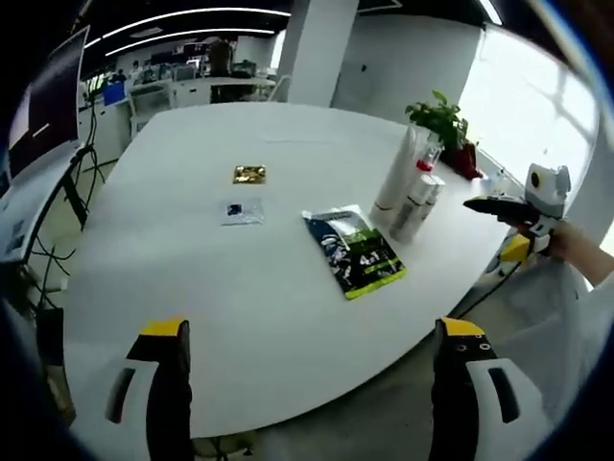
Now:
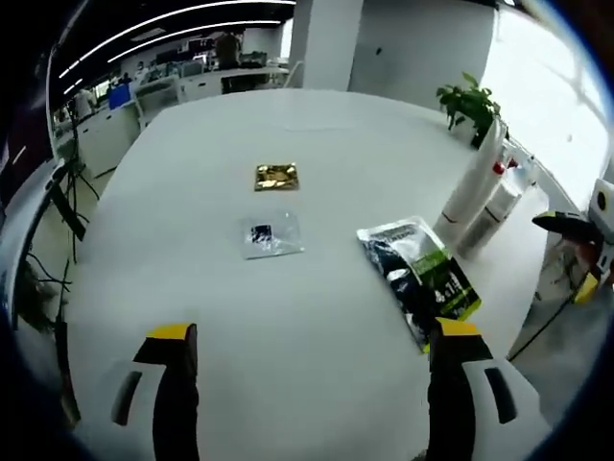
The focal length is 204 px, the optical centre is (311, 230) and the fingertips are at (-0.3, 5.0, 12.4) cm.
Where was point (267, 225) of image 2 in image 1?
[238, 204]
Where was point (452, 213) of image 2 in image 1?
[381, 202]
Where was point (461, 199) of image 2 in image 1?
[388, 190]
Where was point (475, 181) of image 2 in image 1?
[397, 175]
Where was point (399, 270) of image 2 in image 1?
[331, 239]
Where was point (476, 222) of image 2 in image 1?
[401, 208]
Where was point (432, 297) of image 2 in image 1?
[357, 260]
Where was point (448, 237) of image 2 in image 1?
[381, 222]
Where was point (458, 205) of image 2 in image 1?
[385, 194]
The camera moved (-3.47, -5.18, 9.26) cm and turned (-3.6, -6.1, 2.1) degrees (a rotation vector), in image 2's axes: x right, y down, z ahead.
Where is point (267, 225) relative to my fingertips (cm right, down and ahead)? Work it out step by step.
In image 1: (238, 204)
Lens distortion: small
With the camera's turn undone = (238, 204) rotated by (3.6, 6.1, -2.1) degrees = (260, 194)
Disparity in y = 194 − 225 = -31 px
Pixels from centre = 194 − 230 = -36 px
Depth = (focal length × move down − pixels from centre × move ahead) / disparity = (204 × (-5.18) − (-36) × 9.26) / (-31) = (-1056.72 − (-333.36)) / (-31) = -723.36 / (-31) = 23.3 cm
Right of the camera = (x − centre x) × depth / focal length = (267 − 311) × 23.3 / 204 = -5.0 cm
Down from the camera = (y − centre y) × depth / focal length = (225 − 230) × 23.3 / 204 = -0.6 cm
Offset = (right, down, depth) − fingertips = (-5.0, -0.6, 23.3) − (-0.3, 5.0, 12.4) = (-4.7, -5.6, 10.9) cm
Would the fingertips close on that exact spot? no
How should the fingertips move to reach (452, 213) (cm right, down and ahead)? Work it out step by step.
In image 1: (381, 202)
Lens distortion: too large to triangulate
Estimated depth ≈ 22.5 cm
Right of the camera ≈ 18.9 cm
Down from the camera ≈ -2.2 cm
Offset = (right, down, depth) − fingertips = (18.9, -2.2, 22.5) − (-0.3, 5.0, 12.4) = (19.2, -7.2, 10.1) cm
Would the fingertips close on that exact spot? no
